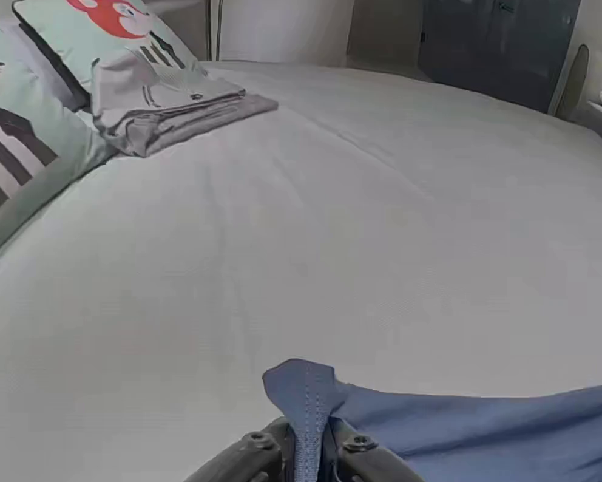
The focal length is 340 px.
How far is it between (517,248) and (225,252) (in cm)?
34.1

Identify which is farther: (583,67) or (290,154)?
(583,67)

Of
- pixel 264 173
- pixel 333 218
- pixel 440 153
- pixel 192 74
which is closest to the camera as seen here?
pixel 333 218

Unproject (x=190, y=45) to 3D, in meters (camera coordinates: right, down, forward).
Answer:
(-0.713, -1.266, 1.945)

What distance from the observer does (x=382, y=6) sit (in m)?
1.525

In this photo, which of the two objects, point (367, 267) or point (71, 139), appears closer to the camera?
point (367, 267)

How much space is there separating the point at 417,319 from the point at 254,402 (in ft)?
0.502

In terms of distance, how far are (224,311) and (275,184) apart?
20.6cm

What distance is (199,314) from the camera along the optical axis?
27.5cm

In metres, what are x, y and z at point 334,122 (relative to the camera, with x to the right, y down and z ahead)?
(0.060, -0.224, 0.626)

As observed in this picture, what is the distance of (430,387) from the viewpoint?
231 mm

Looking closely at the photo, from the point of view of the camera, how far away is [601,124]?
1.800 meters

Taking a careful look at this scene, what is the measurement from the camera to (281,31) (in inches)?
87.34

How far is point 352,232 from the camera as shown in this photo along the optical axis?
0.369 metres

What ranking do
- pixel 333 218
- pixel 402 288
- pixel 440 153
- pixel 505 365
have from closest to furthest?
1. pixel 505 365
2. pixel 402 288
3. pixel 333 218
4. pixel 440 153

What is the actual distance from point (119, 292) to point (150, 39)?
0.703 meters

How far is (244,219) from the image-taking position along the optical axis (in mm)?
377

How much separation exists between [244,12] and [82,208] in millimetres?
2378

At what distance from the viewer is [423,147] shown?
0.568 metres

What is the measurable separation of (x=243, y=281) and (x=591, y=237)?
51.1cm

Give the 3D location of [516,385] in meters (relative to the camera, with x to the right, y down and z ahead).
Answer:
(0.177, 0.115, 0.229)

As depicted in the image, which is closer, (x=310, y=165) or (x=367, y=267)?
(x=367, y=267)

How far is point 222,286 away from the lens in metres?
0.301
